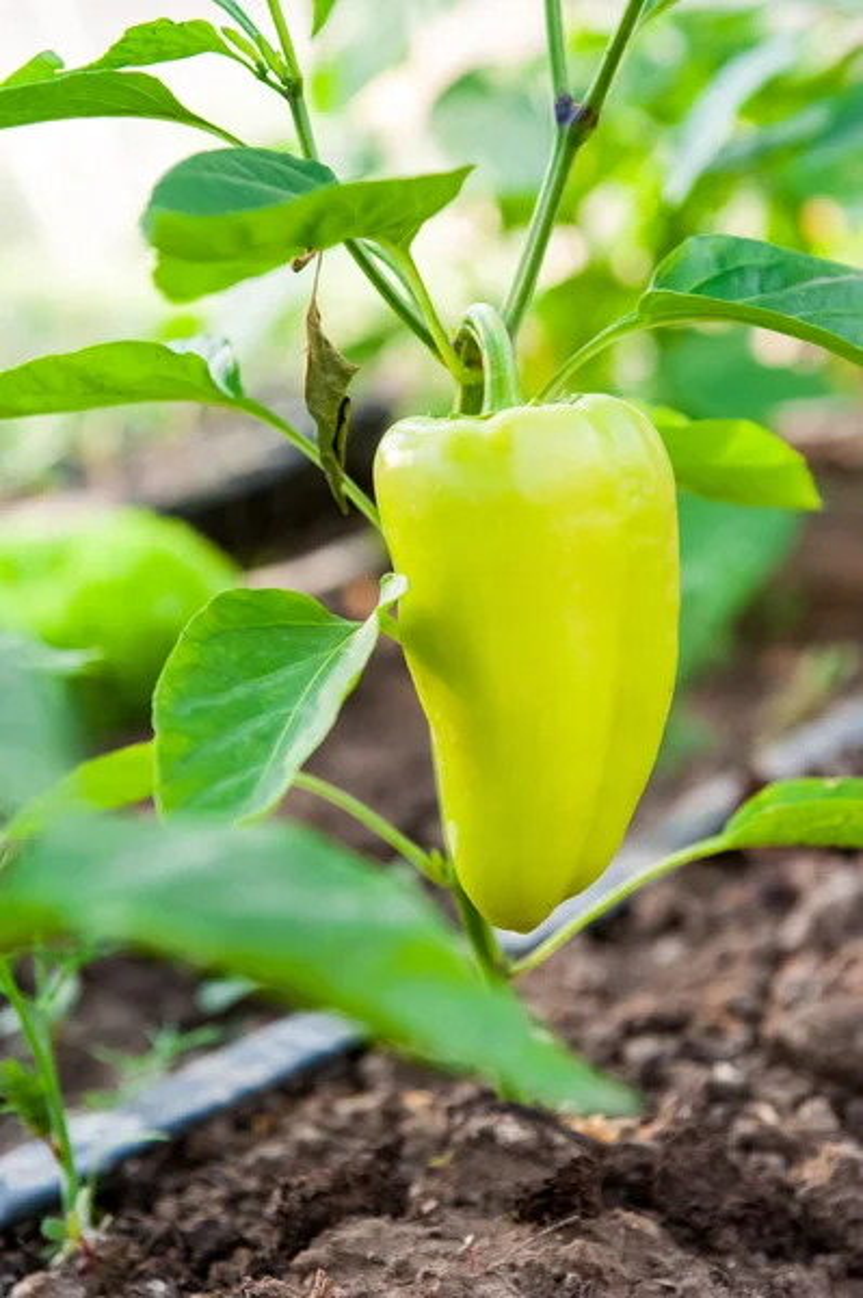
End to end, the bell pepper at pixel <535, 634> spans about 4.1 inches.
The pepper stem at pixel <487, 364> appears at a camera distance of 19.0 inches.
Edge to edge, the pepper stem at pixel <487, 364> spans 0.4 inches.
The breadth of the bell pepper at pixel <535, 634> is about 2.2 inches.
